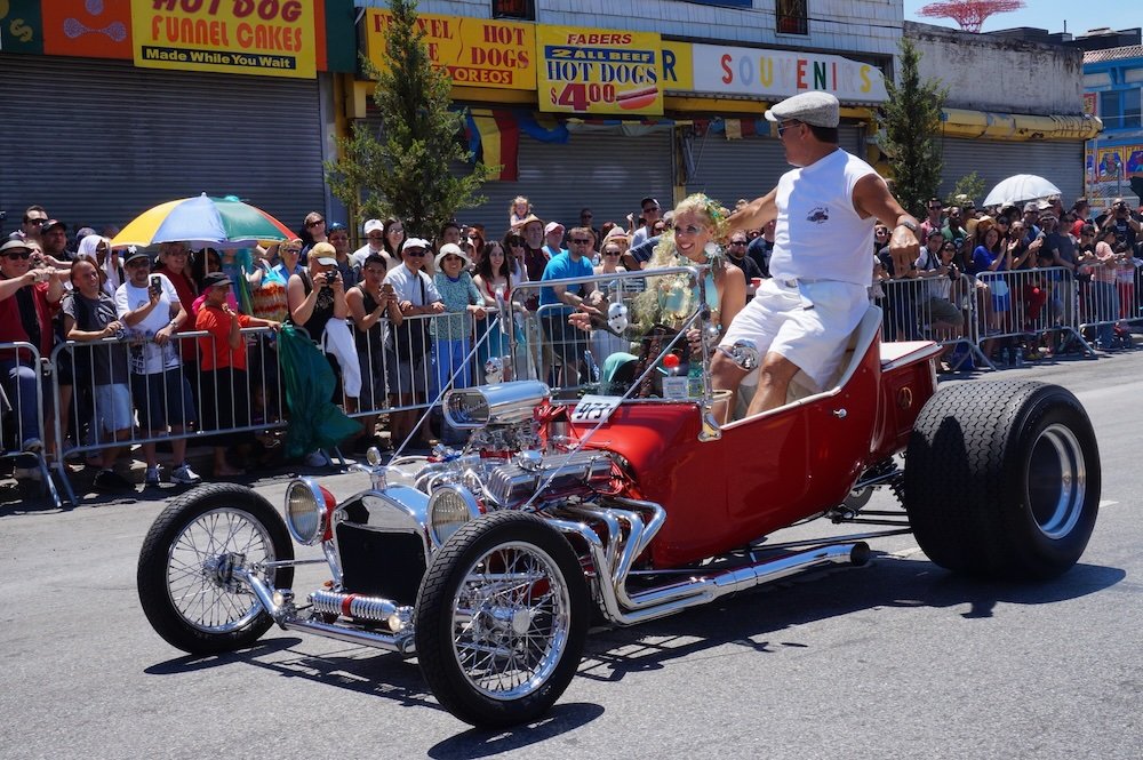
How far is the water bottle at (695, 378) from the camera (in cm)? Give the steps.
Edge pixels: (694, 358), (693, 398)
True span ≈ 16.2 cm
Span in the image = √((694 - 693)² + (398 - 358)²) = 40 px
Focal length ≈ 1410 px
Distance from the camera = focal length · true span / span in the image = 1410 · 16.2 / 40 = 571.0 cm
